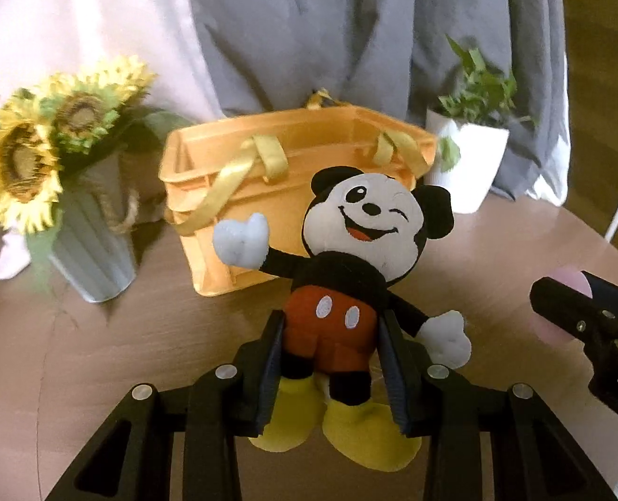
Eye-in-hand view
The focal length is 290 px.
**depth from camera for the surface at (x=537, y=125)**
14.6 inches.

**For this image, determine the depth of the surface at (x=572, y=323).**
3.2 inches.

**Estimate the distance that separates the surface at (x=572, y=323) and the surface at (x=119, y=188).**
14.7 inches.

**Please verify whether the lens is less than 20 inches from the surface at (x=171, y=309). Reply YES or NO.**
YES.

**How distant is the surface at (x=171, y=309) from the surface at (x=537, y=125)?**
25.2 inches.

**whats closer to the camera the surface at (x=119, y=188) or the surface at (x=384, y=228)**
The surface at (x=384, y=228).

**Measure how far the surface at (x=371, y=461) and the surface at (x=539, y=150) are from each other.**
22.9 inches.

